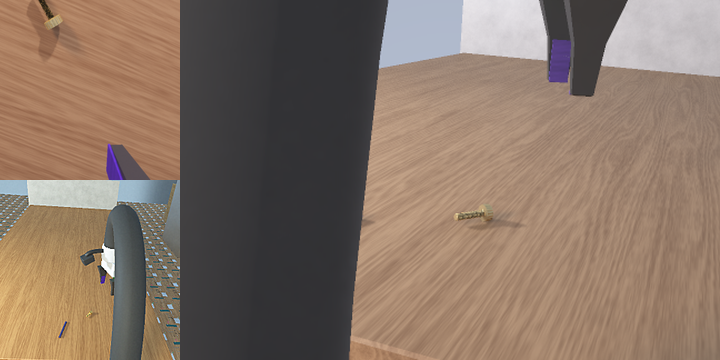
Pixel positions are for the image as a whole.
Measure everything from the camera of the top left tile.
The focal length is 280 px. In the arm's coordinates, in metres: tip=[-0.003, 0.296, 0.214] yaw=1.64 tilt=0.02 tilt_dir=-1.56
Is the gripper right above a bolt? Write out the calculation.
Bolt: at (50, 16)
Going straight down, the gripper lands at: (44, 85)
Gap right in the picture: about 0.006 m
Gap up in the picture: about 0.060 m
Picture right, in the arm's axes = (cos(yaw), sin(yaw)) = (cos(1.64), sin(1.64)) = (-0.069, 0.998)
Picture up, in the arm's axes = (-sin(yaw), cos(yaw)) = (-0.998, -0.069)
Move = gap right * picture right + gap up * picture up = 0.006 * (-0.069, 0.998) + 0.060 * (-0.998, -0.069) = (-0.060, 0.002) m
Goal = tip + move = (-0.003, 0.296) + (-0.060, 0.002) = (-0.063, 0.298) m
Length of the move = sqrt((-0.060)^2 + 0.002^2) = 0.060 m
Lined up (within 0.02 m)? 0.060 >= 0.02, so no
